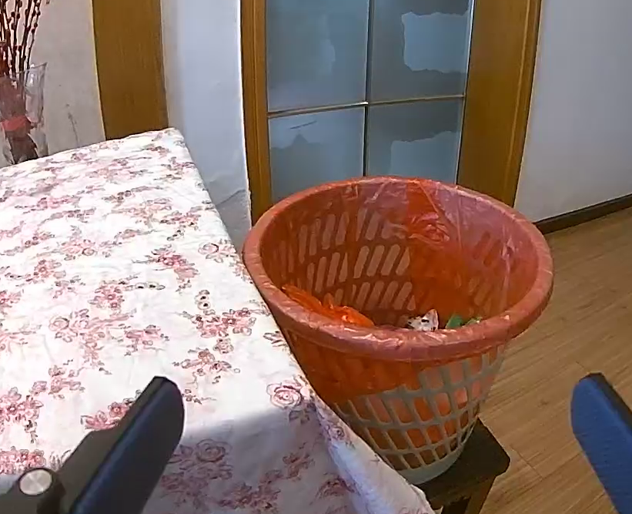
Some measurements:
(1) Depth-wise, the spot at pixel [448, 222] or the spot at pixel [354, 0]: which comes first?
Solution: The spot at pixel [448, 222]
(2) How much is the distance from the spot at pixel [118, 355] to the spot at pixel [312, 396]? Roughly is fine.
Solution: 13 cm
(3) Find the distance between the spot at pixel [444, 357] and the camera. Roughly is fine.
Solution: 31 cm
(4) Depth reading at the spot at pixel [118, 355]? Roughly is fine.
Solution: 28 cm
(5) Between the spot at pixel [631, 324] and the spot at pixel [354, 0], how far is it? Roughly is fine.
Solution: 148 cm
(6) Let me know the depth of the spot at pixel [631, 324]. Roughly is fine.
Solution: 137 cm
